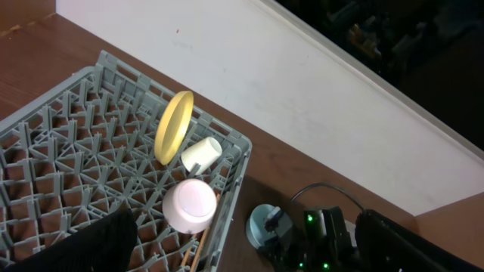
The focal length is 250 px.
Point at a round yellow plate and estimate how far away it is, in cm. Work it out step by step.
Position in the image: (177, 114)
Endpoints: (159, 161), (187, 90)
Span in the image = √((187 − 159)² + (161 − 90)²) = 76 px
Physical span ≈ 17.0 cm
Distance from the camera = focal length × physical span / span in the image = 250 × 17.0 / 76 = 55.9 cm
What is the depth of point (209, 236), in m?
0.55
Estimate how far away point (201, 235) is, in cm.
56.6
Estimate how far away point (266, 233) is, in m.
0.62
